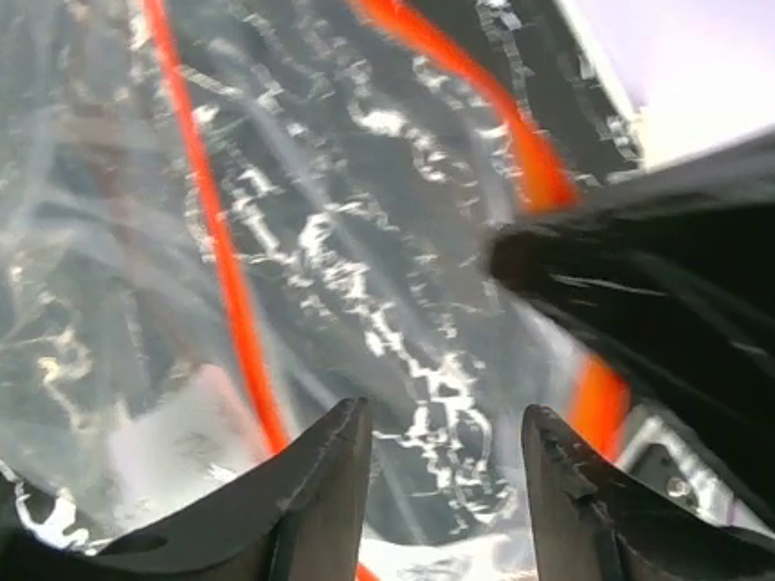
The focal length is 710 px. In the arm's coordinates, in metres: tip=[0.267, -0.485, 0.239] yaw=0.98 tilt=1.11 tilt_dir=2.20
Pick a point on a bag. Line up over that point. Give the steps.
Bag: at (226, 206)
Spot straight below the gripper: (178, 421)
Error right in the image ≈ 0.015 m
Error up in the image ≈ 0.107 m
Image right, in the arm's axes = (cos(yaw), sin(yaw)) = (cos(0.98), sin(0.98)) = (0.557, 0.830)
Image up, in the arm's axes = (-sin(yaw), cos(yaw)) = (-0.830, 0.557)
Move = error right * image right + error up * image up = 0.015 * (0.557, 0.830) + 0.107 * (-0.830, 0.557) = (-0.080, 0.072) m
New position = tip + move = (0.267, -0.485) + (-0.080, 0.072) = (0.187, -0.413) m
Distance to move = sqrt((-0.080)^2 + 0.072^2) = 0.108 m
Already lined up (within 0.02 m)? 0.108 >= 0.02, so no
